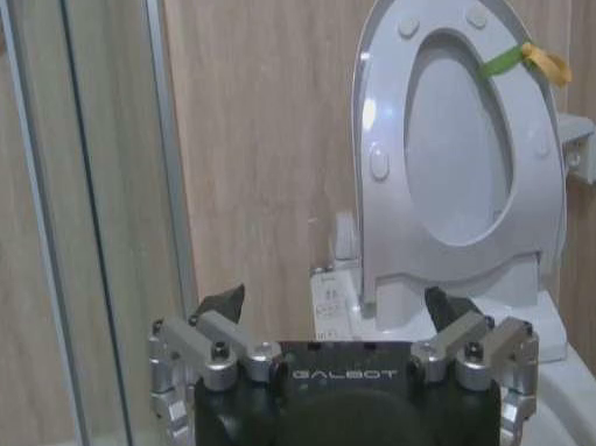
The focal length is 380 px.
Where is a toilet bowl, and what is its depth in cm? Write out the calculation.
Position in the image: (461, 189)
Edges: (333, 255), (564, 199)
Apparent size = sqrt((564 - 333)^2 + (255 - 199)^2) = 238 px
Real size: about 46.7 cm
Depth = focal length * real size / apparent size = 380 * 46.7 / 238 = 74.6 cm
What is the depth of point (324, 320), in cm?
72.3
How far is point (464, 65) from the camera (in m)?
0.737
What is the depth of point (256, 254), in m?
1.039
